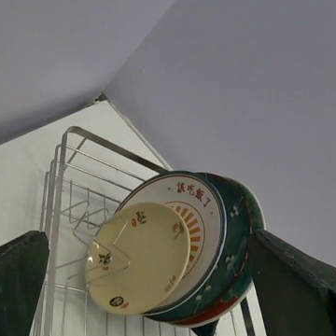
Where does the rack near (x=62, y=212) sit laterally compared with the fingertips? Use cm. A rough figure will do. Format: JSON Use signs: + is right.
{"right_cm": -14}
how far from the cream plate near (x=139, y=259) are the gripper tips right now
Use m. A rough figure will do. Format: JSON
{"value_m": 0.32}
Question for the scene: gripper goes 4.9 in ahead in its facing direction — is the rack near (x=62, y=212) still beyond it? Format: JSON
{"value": true}
